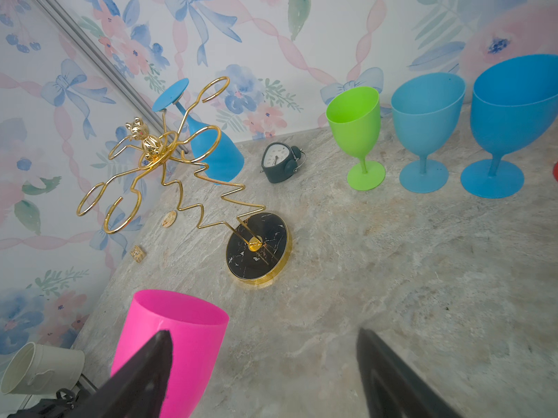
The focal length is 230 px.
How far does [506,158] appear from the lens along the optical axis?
412 millimetres

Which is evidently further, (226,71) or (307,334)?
(226,71)

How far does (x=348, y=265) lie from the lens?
1.386 ft

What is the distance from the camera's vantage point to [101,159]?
2.346 feet

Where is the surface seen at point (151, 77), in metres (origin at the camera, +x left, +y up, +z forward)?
(0.405, 0.389, 0.714)

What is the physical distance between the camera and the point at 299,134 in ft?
2.221

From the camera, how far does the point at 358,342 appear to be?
91 mm

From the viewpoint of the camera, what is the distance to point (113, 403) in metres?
0.064

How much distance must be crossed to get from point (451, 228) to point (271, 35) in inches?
20.04

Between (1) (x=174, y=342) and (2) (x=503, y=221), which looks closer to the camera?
(1) (x=174, y=342)

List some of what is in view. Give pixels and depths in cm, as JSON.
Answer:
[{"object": "small clock", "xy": [282, 163], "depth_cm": 56.1}]

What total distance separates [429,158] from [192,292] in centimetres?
56.4

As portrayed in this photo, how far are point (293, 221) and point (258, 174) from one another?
20.2 centimetres

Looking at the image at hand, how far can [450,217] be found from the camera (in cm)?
39.8

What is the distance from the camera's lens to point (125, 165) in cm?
78.2

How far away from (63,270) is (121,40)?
640 millimetres

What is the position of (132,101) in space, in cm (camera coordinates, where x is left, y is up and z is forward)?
(51.2, 35.0, 78.1)

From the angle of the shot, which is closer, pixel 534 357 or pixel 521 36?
pixel 534 357
